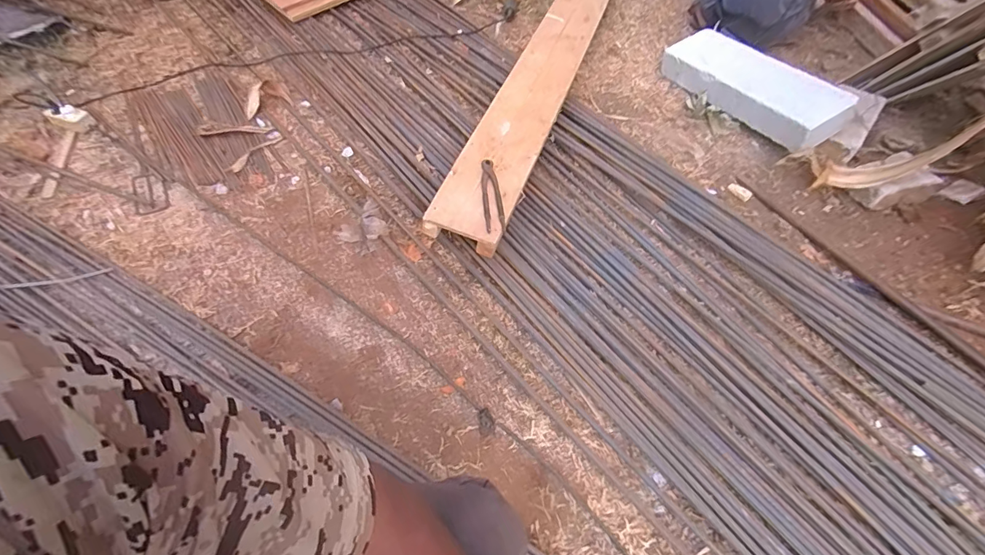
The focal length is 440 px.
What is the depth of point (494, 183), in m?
1.011
